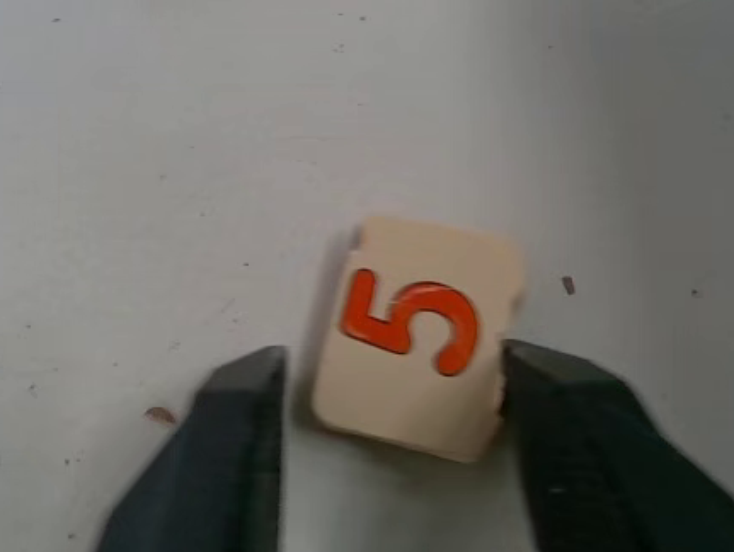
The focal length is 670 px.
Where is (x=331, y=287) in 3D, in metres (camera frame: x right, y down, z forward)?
(-0.006, 0.002, 0.109)

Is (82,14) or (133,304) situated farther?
(82,14)

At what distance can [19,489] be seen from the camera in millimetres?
94

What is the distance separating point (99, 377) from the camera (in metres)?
0.100

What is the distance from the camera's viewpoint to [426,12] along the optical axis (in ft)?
0.431

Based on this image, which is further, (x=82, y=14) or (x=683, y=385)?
(x=82, y=14)

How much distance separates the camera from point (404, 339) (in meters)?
0.096

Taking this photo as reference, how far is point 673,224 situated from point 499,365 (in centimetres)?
4.3

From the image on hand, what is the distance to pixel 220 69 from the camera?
125mm

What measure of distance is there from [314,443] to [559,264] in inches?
1.93

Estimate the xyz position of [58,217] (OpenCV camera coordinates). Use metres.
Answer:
(-0.053, -0.010, 0.111)

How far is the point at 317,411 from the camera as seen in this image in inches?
3.73

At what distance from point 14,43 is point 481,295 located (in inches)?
3.99

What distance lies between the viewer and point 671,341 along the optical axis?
106 mm

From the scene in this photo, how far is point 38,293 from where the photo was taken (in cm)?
10.5

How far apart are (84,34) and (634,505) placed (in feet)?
0.405

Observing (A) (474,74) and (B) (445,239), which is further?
(A) (474,74)

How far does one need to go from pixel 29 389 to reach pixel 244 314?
35mm

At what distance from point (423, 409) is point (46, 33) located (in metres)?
0.102

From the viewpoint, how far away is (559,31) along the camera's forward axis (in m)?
0.130

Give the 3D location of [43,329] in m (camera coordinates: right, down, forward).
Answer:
(-0.051, 0.008, 0.103)
